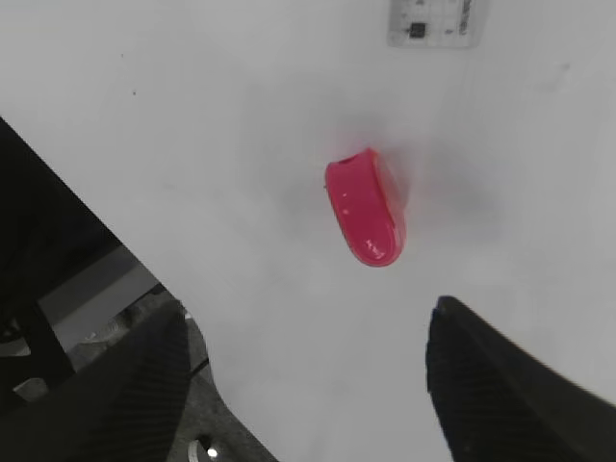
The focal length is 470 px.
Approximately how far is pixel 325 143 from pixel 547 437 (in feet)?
0.458

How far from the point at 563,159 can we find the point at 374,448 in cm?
17.0

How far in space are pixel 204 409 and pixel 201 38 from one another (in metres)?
1.361

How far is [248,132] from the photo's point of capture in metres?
0.192

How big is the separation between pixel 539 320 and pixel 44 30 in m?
0.237

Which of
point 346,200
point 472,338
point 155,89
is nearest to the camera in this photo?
point 472,338

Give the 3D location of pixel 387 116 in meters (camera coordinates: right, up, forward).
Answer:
(0.030, 0.037, 0.181)

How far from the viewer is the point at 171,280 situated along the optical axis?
0.227 m

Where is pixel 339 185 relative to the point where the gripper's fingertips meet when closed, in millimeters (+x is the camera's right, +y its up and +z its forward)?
(11, 35, 43)

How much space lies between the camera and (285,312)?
0.224 metres

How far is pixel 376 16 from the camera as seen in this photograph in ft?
0.552

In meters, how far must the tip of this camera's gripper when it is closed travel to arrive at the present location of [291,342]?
0.115

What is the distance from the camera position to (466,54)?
0.169 meters

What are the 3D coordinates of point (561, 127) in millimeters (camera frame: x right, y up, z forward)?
(92, 31, 173)

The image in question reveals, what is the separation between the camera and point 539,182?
0.182 metres

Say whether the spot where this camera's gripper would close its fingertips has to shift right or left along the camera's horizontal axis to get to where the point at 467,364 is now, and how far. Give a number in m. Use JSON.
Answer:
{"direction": "right", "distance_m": 0.032}

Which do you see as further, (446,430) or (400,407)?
(400,407)

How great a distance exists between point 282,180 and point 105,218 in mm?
87

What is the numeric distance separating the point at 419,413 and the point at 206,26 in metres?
0.200

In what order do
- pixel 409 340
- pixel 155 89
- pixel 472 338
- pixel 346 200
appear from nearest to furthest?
pixel 472 338, pixel 346 200, pixel 155 89, pixel 409 340

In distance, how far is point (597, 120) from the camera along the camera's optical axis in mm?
170

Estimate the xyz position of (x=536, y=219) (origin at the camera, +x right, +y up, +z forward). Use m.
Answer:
(0.089, -0.003, 0.188)

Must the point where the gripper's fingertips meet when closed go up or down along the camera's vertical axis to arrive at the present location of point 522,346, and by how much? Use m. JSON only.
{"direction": "down", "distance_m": 0.033}

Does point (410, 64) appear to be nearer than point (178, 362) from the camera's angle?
No

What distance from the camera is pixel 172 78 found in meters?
0.189

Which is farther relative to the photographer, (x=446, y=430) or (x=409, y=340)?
(x=409, y=340)

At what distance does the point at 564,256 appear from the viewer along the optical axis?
0.191 metres
